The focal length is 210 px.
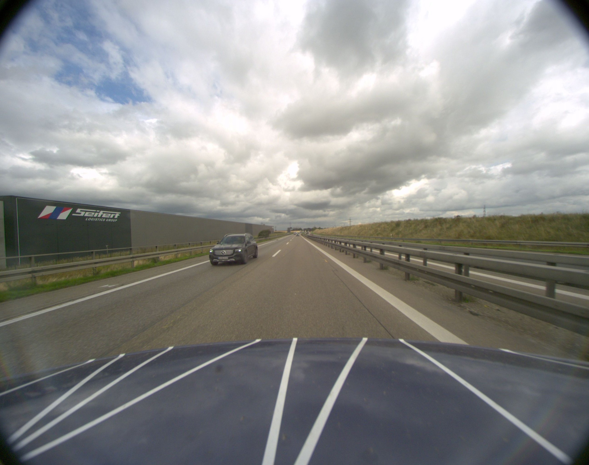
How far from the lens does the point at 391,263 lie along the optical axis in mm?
10641

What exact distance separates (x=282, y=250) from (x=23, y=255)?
65163 mm

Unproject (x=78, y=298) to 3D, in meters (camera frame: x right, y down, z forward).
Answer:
(-6.50, 1.90, 6.21)

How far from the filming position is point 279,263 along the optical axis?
11909mm

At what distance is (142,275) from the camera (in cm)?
972

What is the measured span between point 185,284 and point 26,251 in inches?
2750

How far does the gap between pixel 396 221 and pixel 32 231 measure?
94262mm

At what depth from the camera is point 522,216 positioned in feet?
101

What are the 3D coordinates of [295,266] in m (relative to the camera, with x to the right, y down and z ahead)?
(-0.01, 1.61, 10.62)

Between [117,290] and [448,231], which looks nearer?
[117,290]

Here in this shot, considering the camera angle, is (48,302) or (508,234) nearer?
(48,302)

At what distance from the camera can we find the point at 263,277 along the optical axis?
802 cm

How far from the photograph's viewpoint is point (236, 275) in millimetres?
8565

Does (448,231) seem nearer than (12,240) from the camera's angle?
Yes

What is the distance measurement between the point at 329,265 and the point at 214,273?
5489mm

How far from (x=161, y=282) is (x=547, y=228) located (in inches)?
1601

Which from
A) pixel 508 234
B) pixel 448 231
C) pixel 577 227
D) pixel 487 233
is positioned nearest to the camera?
pixel 577 227

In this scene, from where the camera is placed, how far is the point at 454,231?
3833cm

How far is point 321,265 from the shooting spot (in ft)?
34.6

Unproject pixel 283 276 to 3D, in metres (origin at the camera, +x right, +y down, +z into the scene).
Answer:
(-0.47, 1.64, 8.20)

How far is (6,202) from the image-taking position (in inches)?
1796

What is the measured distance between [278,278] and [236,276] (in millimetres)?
1827

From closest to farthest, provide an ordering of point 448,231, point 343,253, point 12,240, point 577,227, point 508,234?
point 343,253 < point 577,227 < point 508,234 < point 448,231 < point 12,240
